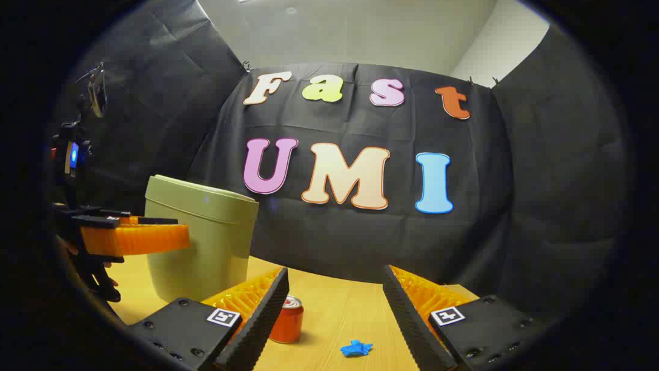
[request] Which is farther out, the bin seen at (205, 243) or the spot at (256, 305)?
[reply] the bin seen at (205, 243)
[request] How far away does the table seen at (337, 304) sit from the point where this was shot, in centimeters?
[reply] 45.9 centimeters
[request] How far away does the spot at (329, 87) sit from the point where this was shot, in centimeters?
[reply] 101.9 centimeters
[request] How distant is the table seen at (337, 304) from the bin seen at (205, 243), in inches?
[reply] 16.5 inches
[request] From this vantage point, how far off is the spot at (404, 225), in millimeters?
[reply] 704 millimeters
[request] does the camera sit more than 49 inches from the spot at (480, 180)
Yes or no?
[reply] no
